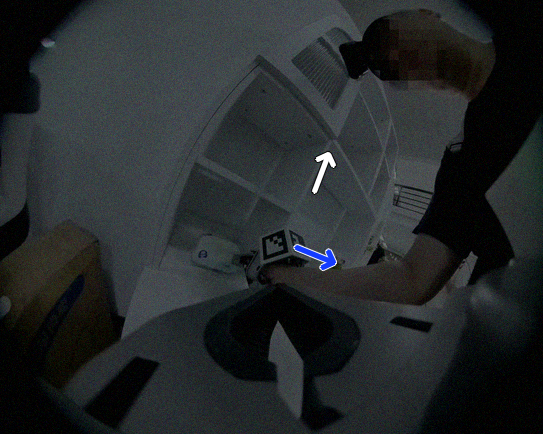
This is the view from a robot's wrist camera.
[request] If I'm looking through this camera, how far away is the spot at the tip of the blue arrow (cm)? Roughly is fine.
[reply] 71
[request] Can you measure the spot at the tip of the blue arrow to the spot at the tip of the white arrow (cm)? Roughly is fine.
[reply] 60
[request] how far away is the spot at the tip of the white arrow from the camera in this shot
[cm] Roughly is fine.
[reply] 42
